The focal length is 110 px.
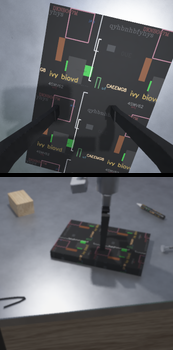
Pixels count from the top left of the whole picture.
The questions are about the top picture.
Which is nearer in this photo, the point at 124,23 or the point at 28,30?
the point at 124,23

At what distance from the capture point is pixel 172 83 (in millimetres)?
174

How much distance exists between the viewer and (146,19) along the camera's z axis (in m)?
0.159

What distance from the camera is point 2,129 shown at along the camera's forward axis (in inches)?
7.98

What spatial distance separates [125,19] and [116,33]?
0.036 meters

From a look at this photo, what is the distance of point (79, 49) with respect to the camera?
0.150 meters

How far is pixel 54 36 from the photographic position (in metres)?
0.148

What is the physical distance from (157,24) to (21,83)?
0.226 m

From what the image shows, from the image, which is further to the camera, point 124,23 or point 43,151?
point 43,151

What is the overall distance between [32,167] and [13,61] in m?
0.204

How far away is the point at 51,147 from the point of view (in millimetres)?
180

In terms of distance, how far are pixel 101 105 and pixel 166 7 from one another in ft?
0.526

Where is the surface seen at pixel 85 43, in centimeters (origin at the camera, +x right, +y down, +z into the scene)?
(-0.1, -5.6, 14.8)

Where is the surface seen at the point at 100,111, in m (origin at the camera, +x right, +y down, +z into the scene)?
(0.020, 0.037, 0.165)

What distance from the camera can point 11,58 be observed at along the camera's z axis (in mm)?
178

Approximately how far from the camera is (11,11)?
16.4 cm

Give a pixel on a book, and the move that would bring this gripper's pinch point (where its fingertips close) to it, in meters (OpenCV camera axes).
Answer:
(93, 82), offset (0.013, -0.038, -0.001)
